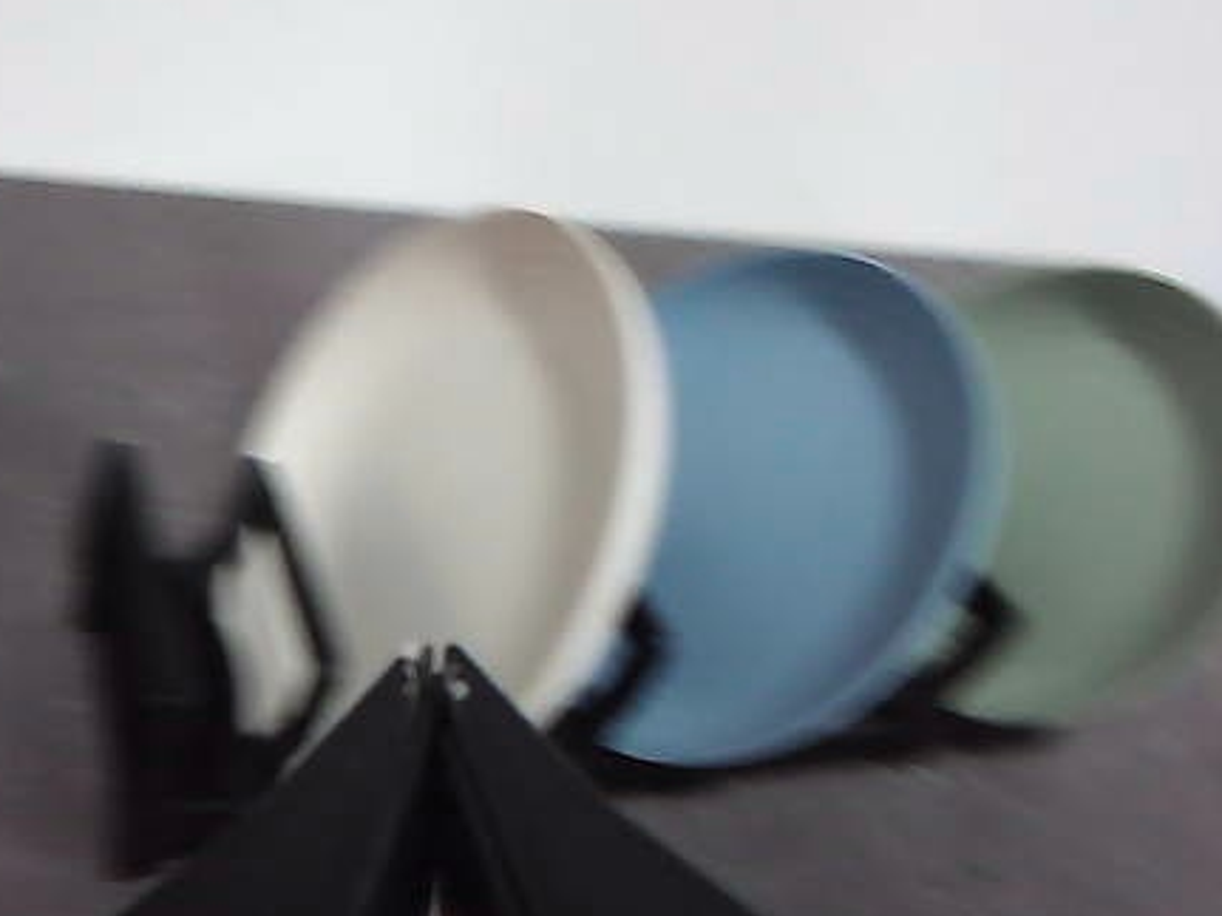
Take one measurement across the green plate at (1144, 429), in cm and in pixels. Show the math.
True span ≈ 18.0 cm
Opposite edges: (1113, 698), (1128, 273)
Apparent span = √((1128 - 1113)² + (698 - 273)²) = 425 px
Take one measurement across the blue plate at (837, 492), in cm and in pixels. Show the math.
True span ≈ 18.5 cm
Opposite edges: (785, 749), (846, 256)
Apparent span = √((846 - 785)² + (749 - 256)²) = 497 px
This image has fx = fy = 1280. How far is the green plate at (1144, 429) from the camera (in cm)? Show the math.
Distance = focal length × true span / apparent span = 1280 × 18.0 / 425 = 54.2 cm
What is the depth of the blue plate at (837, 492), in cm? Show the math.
Distance = focal length × true span / apparent span = 1280 × 18.5 / 497 = 47.6 cm
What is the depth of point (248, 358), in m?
0.659
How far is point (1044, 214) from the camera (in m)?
1.080
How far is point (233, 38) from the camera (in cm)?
76.4
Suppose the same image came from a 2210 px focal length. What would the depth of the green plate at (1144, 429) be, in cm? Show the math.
Distance = focal length × true span / apparent span = 2210 × 18.0 / 425 = 93.6 cm
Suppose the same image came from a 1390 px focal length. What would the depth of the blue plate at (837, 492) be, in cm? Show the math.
Distance = focal length × true span / apparent span = 1390 × 18.5 / 497 = 51.7 cm
